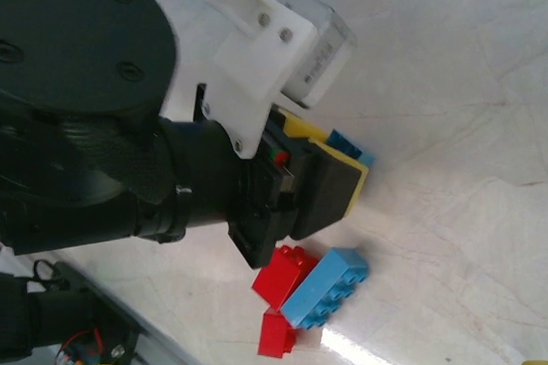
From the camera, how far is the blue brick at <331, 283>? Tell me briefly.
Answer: Looks like 10.4 inches.
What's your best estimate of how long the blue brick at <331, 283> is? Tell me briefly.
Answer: 2.7 inches end to end.
